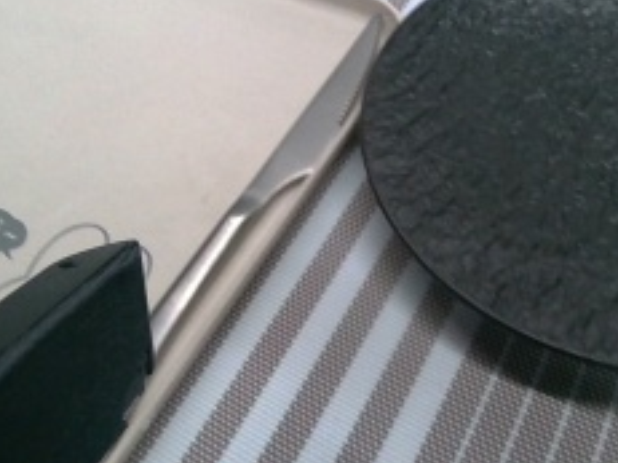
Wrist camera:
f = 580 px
The spot at (298,287) has a depth from the camera of two hundred twenty-four millimetres.
In this photo, of the spot at (111,46) and the spot at (477,453), the more distant one is the spot at (111,46).
In terms of distance to the camera, between the spot at (482,325) and the spot at (159,46) the larger belongs to the spot at (159,46).
The spot at (343,442) lies at a distance from the spot at (298,287) of about fifty-nine millimetres.
The image puts the spot at (343,442) at a depth of one hundred ninety-four millimetres.
